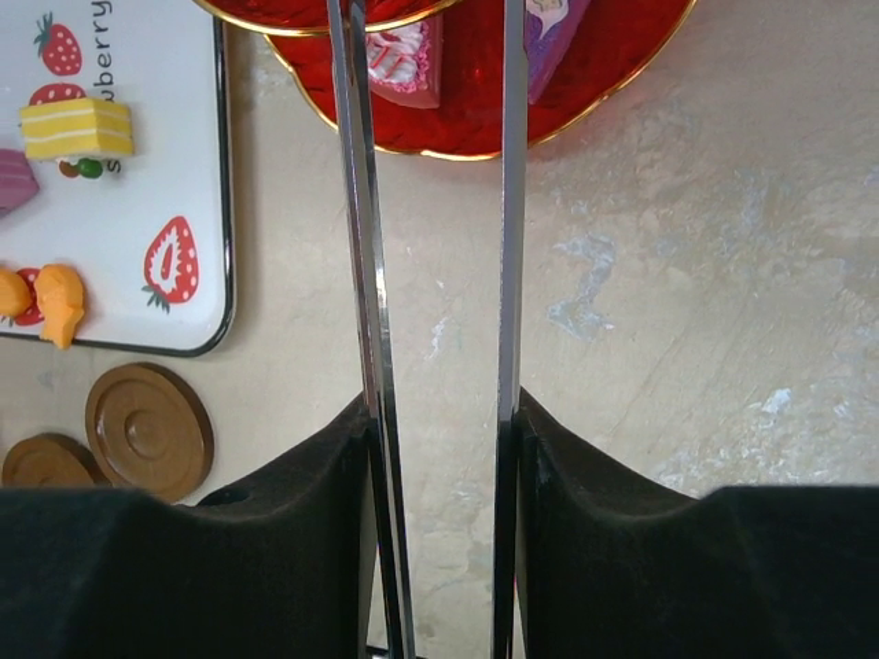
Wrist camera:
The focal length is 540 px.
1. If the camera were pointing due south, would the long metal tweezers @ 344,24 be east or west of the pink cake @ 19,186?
west
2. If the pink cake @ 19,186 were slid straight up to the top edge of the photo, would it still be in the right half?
no
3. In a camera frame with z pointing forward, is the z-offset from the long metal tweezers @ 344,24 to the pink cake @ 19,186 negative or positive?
positive
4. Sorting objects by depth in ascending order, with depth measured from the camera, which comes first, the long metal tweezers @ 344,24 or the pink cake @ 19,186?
the long metal tweezers
